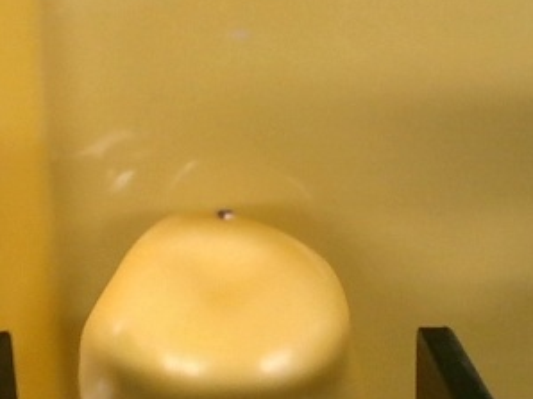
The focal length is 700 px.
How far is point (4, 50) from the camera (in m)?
0.174
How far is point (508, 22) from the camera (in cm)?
18.6
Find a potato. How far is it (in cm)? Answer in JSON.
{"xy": [220, 365], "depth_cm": 14.9}
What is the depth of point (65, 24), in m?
0.184
